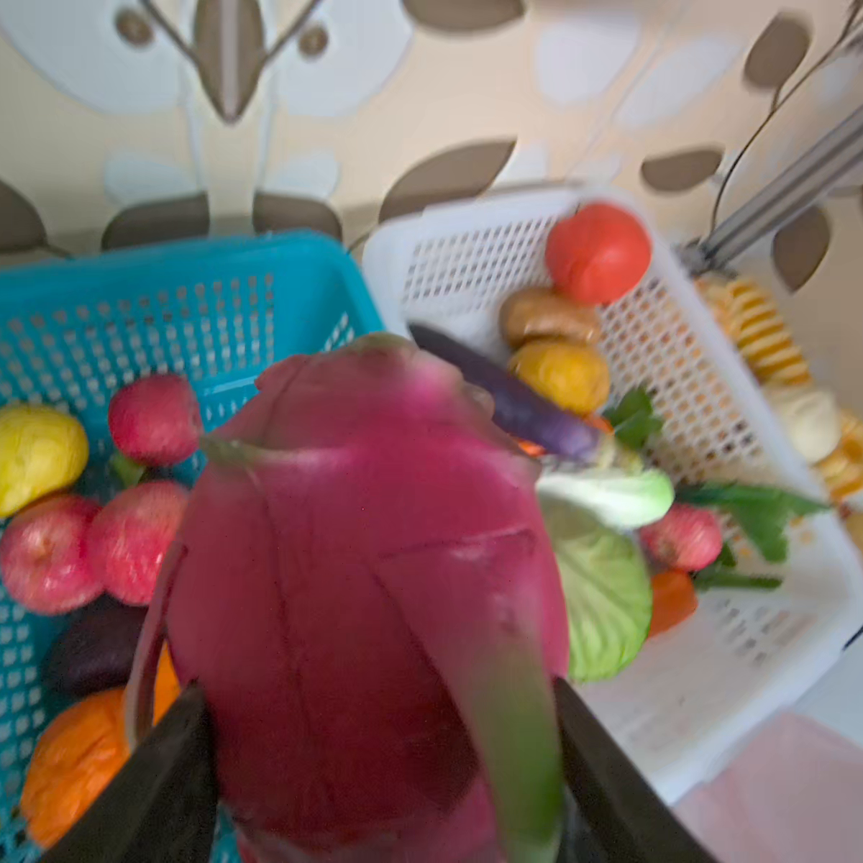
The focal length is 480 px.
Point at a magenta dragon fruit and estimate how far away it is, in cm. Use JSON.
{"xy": [363, 583], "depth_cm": 7.5}
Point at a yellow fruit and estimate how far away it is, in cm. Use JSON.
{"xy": [30, 455], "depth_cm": 26.0}
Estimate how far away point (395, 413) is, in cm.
8.7
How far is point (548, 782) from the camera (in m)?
0.07
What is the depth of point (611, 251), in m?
0.36
